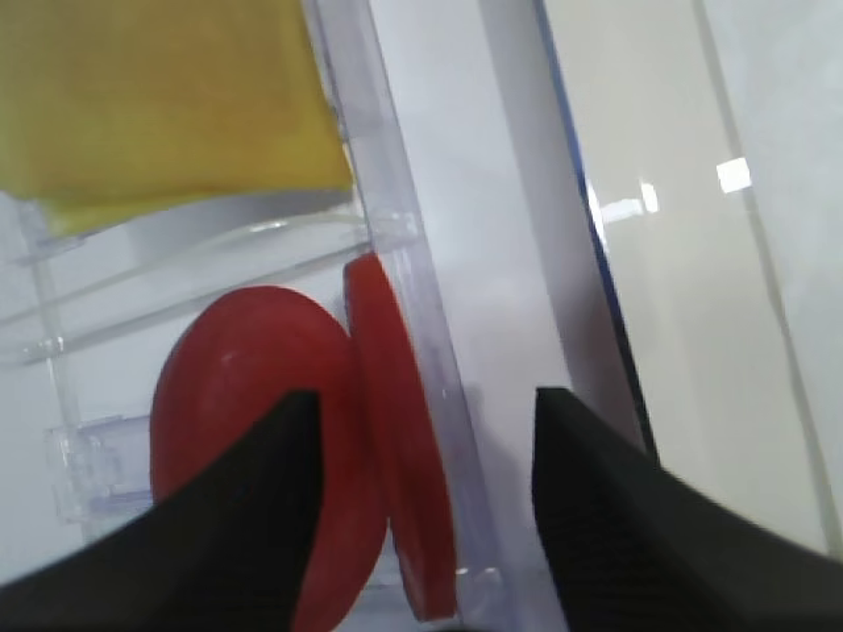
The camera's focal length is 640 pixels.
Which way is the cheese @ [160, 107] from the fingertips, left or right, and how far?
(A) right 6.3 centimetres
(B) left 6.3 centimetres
(B) left 6.3 centimetres
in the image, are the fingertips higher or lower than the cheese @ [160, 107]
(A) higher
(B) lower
(B) lower
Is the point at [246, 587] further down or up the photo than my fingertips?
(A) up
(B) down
(B) down
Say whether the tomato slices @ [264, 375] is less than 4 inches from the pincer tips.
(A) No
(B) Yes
(B) Yes
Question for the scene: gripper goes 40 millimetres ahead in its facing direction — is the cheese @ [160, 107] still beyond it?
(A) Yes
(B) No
(A) Yes
